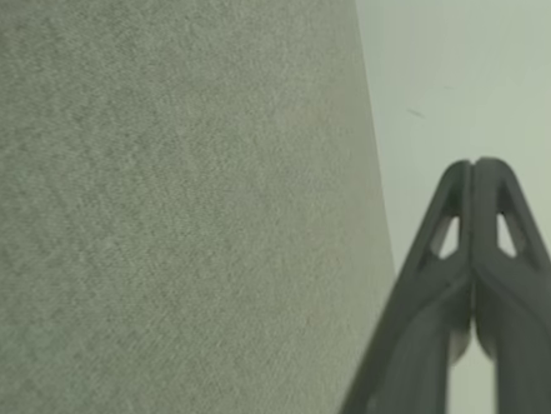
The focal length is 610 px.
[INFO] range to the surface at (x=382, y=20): 22.2 inches
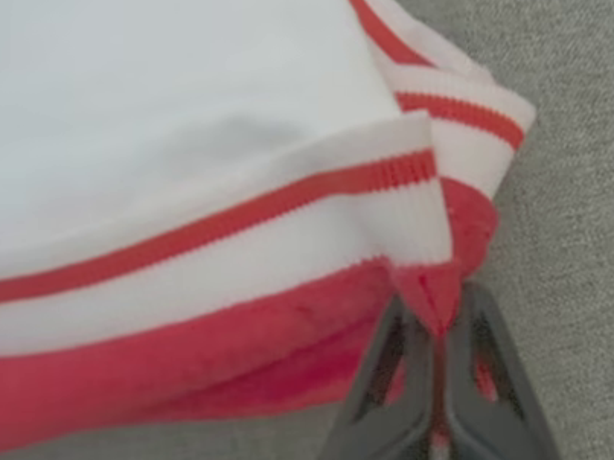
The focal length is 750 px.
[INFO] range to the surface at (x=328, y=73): 4.9 inches
